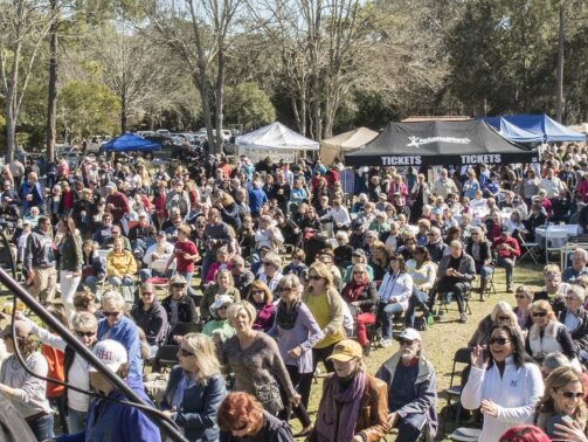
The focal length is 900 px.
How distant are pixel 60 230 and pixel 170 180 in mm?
7673

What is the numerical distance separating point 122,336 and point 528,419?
356 cm

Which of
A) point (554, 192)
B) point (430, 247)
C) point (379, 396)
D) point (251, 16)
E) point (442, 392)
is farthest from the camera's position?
point (251, 16)

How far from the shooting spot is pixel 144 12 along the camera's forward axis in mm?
36921

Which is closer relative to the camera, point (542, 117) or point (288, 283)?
point (288, 283)

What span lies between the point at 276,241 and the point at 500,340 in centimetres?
967

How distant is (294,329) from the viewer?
30.8 ft

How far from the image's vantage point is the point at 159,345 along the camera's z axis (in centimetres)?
1020

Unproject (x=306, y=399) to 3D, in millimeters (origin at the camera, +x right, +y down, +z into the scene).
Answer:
(130, 1885, 9564)

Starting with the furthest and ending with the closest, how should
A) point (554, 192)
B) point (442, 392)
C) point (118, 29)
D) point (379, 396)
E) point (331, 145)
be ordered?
point (118, 29) > point (331, 145) > point (554, 192) > point (442, 392) > point (379, 396)

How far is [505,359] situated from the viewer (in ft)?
21.7

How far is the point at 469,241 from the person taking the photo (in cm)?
1573

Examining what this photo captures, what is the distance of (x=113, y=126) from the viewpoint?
163ft

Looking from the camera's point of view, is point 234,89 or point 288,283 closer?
point 288,283

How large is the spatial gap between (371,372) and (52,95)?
1295 inches

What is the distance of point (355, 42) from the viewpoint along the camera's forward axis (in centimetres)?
3973

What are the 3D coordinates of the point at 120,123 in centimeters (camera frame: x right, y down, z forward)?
(-1005, -566, 5183)

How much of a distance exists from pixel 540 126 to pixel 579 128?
6.64 meters

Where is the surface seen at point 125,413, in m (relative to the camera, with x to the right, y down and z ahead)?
(-0.90, 1.03, 4.78)

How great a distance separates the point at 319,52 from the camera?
1544 inches

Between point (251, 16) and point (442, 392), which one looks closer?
point (442, 392)

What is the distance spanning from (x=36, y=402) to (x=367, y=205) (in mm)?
11650

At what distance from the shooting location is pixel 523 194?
21.8m
